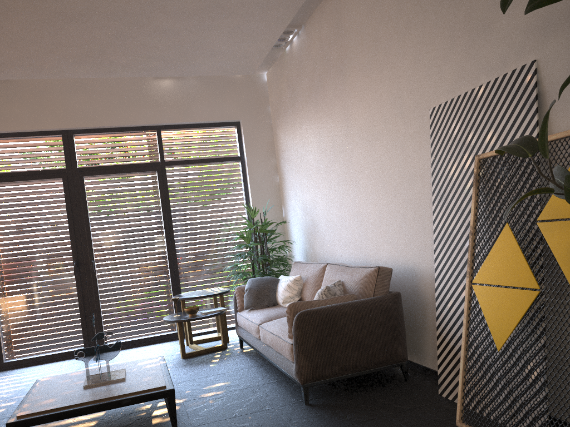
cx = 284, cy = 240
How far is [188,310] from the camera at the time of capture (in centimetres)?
560

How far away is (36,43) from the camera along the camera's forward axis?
4.87m

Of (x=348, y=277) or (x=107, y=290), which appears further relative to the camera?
(x=107, y=290)

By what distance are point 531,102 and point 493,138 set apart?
1.05 ft

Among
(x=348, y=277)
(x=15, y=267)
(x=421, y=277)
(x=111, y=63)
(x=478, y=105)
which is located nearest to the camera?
(x=478, y=105)

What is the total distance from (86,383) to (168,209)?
336cm

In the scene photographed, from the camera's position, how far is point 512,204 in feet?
6.06

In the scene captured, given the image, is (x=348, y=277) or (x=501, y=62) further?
(x=348, y=277)

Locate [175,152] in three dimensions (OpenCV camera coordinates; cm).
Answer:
(-152, -121, 679)

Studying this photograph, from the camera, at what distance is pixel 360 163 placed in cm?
463

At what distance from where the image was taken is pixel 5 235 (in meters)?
6.15

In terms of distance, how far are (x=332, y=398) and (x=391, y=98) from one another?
2400mm

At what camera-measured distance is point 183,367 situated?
5.12 metres

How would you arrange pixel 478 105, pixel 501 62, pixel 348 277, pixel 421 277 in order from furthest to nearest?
pixel 348 277 > pixel 421 277 > pixel 478 105 > pixel 501 62

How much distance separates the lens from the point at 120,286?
6.54 m

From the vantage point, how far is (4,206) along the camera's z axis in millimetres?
6149

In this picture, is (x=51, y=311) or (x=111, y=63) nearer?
(x=111, y=63)

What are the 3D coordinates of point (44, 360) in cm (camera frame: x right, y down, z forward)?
(-302, 151, 619)

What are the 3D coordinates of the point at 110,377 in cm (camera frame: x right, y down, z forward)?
(-133, 105, 376)

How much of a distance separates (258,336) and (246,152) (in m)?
3.12

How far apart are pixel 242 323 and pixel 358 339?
1.84 metres

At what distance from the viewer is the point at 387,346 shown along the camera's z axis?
3.76m

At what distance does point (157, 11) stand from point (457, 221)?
3.29m
